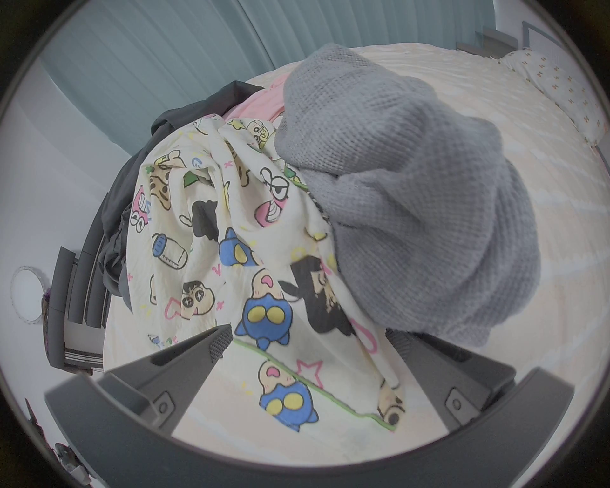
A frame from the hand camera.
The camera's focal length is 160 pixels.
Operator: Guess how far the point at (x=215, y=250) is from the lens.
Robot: About 13.1 cm from the camera.
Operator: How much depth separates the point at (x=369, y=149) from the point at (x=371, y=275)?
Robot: It's 2.4 cm farther away.
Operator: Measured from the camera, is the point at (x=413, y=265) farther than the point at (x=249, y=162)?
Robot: Nope
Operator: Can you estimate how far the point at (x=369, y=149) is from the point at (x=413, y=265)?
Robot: It comes to 5.0 cm.
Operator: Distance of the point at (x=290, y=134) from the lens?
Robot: 9.5 cm from the camera.
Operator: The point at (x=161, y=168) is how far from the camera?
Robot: Its depth is about 10.5 cm.
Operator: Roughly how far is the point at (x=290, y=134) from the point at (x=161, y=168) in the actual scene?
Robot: About 11.5 cm, straight-line.
